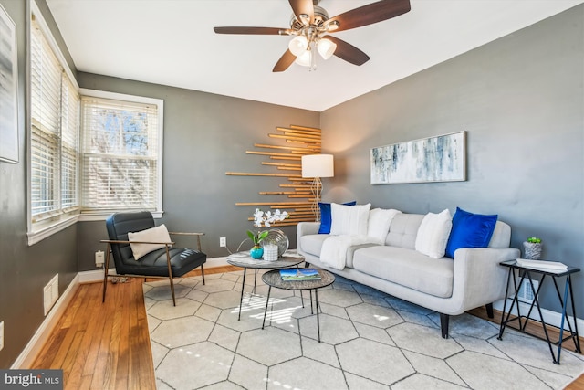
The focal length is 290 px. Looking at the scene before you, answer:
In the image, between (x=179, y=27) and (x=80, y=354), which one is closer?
(x=80, y=354)

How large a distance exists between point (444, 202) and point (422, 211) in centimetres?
29

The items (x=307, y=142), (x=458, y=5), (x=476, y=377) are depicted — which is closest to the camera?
(x=476, y=377)

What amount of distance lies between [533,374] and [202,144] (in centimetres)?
393

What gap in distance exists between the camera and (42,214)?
219cm

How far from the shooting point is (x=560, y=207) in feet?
7.44

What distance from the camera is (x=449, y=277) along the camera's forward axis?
6.85ft

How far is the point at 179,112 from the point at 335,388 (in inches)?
142

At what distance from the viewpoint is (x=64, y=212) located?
2.73m

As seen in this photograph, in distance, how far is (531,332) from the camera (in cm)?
221

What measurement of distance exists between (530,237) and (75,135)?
455 centimetres

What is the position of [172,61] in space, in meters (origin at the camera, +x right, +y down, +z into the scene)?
(-1.28, -1.43, 3.12)

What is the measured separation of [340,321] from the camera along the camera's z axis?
7.73 ft

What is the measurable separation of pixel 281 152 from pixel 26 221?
3322 mm

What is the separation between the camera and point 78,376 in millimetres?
1652

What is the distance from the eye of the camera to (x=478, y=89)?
2791mm

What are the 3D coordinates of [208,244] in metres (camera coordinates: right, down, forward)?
(-1.16, 0.69, 4.07)

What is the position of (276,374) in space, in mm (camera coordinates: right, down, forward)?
(-86, 1028, 1668)

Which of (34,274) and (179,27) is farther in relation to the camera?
(179,27)

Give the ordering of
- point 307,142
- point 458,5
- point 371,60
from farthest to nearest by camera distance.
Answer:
point 307,142 > point 371,60 > point 458,5

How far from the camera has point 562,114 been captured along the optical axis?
2264 millimetres

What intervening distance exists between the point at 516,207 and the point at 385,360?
1.79m

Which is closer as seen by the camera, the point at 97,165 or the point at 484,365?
the point at 484,365
